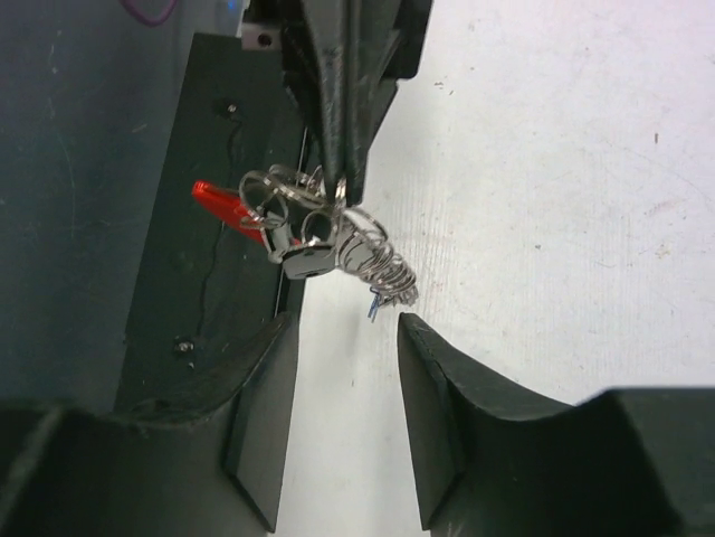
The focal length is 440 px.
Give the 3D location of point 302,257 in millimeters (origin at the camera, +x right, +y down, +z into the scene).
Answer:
(-20, -3, 166)

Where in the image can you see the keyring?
[280, 186]

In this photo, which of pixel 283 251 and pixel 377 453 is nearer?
pixel 283 251

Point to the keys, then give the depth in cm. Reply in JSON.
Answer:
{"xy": [334, 251], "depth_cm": 16.2}

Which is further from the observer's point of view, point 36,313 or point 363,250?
point 36,313

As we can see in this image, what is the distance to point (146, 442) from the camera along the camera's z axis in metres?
0.044

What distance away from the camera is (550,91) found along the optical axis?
47.2 centimetres

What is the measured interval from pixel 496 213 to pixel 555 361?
0.153 metres

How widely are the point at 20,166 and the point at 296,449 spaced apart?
1.271 feet

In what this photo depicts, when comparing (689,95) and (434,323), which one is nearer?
(434,323)

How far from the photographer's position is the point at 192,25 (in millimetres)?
475

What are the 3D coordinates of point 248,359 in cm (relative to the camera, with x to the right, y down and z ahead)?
(-2.4, 2.1, 10.0)

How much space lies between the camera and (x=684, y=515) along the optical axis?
0.029 meters

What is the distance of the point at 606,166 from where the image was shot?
0.455m

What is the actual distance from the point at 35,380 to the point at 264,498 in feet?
1.344

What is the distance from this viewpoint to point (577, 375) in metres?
0.409

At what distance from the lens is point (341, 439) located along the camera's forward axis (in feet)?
1.281

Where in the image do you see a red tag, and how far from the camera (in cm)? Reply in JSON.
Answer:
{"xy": [222, 205], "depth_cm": 19.1}

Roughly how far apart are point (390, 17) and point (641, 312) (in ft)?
1.341

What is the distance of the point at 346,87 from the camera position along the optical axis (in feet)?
0.465
